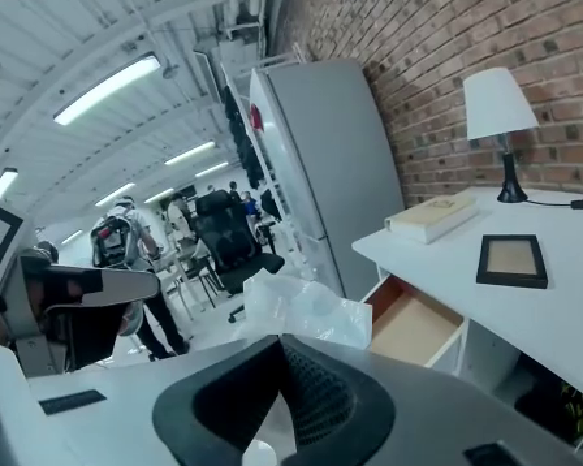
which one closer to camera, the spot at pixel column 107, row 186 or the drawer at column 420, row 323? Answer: The drawer at column 420, row 323.
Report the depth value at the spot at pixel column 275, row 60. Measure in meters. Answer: 1.24 m.
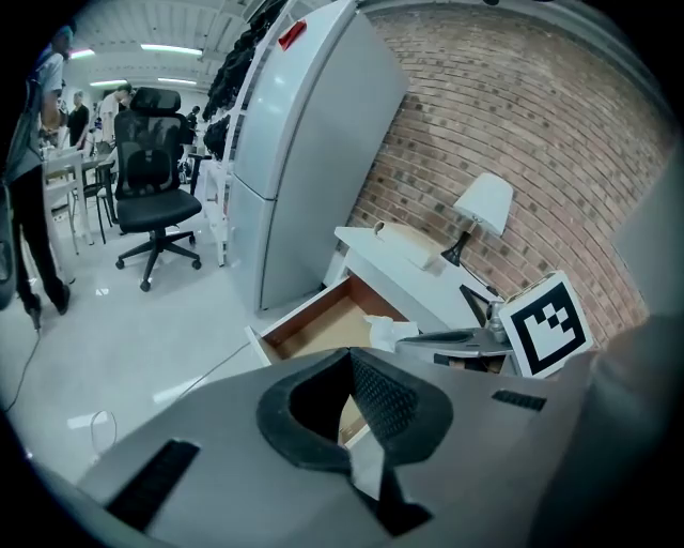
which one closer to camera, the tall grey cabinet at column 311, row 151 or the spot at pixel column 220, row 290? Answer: The tall grey cabinet at column 311, row 151.
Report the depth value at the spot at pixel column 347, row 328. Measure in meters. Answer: 0.46 m.
